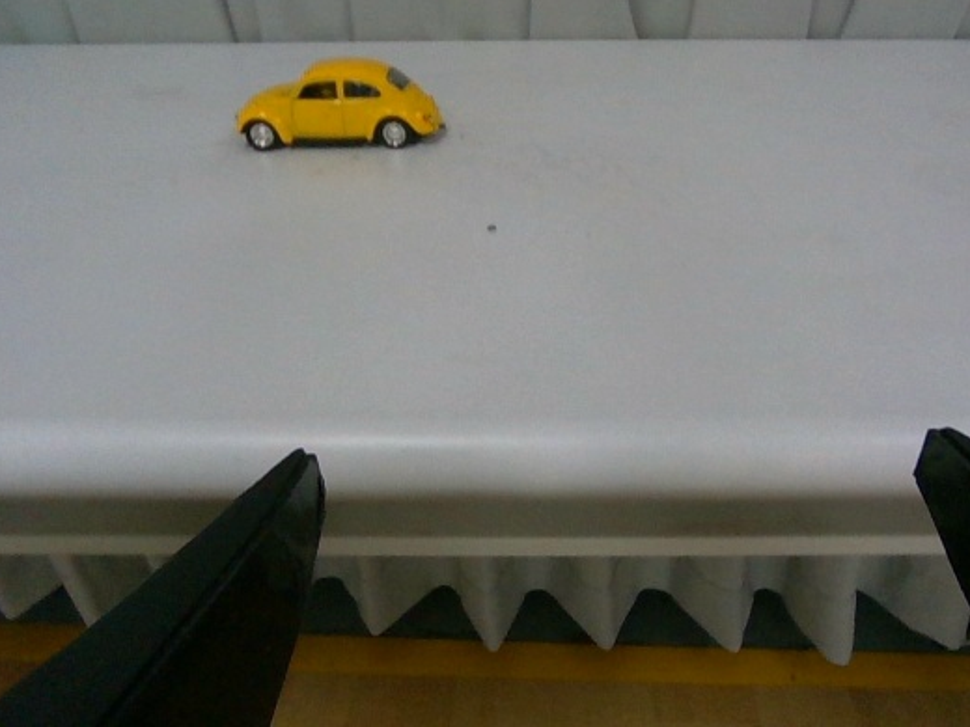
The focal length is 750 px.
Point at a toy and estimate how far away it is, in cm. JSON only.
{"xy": [347, 97], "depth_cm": 45.6}
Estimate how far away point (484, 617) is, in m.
0.849
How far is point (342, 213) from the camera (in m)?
0.406
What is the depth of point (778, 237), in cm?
38.0
